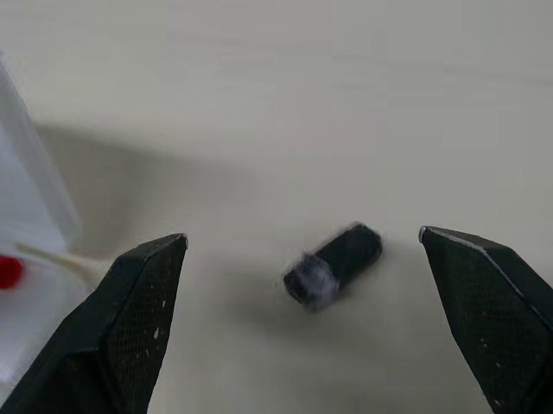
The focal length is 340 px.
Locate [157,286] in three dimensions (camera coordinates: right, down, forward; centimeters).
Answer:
(-2.6, 1.8, 7.8)

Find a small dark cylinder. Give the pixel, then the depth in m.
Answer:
(333, 264), 0.122 m

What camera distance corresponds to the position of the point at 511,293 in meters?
0.06

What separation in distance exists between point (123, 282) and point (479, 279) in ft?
0.24

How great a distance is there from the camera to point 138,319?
6.7cm

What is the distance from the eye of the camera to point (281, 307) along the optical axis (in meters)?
0.12

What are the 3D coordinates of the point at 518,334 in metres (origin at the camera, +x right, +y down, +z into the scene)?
(0.045, 0.023, 0.062)

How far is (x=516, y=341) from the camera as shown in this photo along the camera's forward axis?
0.204 feet

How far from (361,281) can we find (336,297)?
0.01 metres

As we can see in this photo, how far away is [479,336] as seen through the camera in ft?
0.24

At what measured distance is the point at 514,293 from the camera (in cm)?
6.3

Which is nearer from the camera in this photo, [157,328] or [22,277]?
[157,328]

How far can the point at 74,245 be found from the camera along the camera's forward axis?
14.7cm

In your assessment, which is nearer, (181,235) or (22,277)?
(181,235)

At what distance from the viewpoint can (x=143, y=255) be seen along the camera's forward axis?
7.5 centimetres

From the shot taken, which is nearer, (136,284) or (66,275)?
(136,284)
